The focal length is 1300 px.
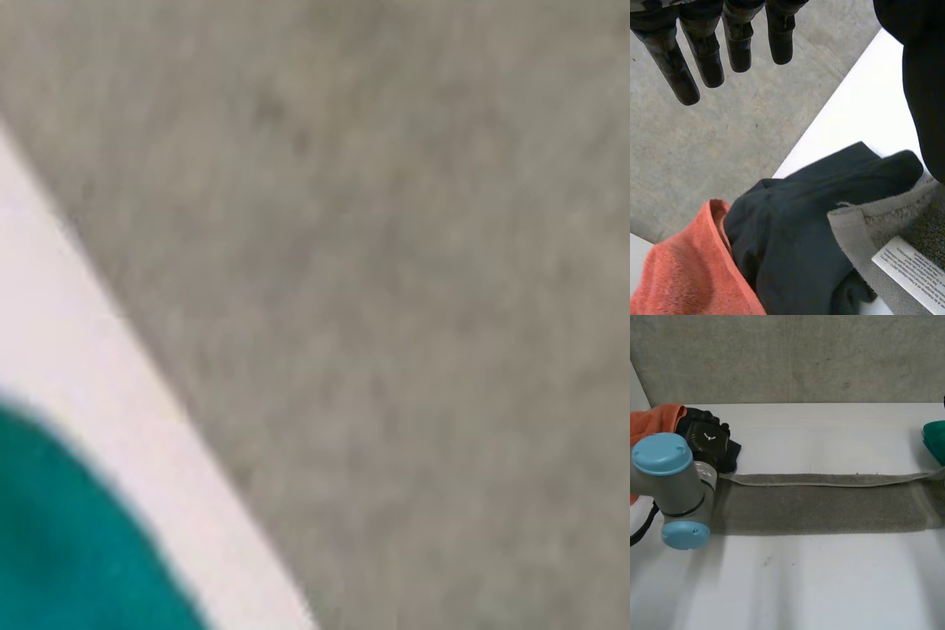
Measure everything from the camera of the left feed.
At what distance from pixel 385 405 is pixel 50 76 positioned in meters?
0.206

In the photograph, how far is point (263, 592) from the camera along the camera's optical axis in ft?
1.869

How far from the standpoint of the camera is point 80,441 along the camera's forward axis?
18.88 inches

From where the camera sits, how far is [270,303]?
0.577 m

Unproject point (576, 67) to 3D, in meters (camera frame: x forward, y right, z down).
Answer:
(0.532, 0.105, -0.100)

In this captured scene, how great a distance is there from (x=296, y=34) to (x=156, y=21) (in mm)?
61

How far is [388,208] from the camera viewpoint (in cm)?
55.8

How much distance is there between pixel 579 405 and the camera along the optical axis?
569mm

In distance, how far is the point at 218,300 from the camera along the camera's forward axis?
0.580m

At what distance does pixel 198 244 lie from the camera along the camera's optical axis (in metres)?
0.574

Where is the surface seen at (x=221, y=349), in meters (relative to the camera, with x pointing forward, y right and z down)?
(0.586, -0.043, 0.016)

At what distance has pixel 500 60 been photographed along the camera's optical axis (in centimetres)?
53.5

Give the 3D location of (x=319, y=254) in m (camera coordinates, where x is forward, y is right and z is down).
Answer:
(0.568, 0.002, -0.026)

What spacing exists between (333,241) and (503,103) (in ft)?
0.304

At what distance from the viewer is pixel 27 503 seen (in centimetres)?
31.4
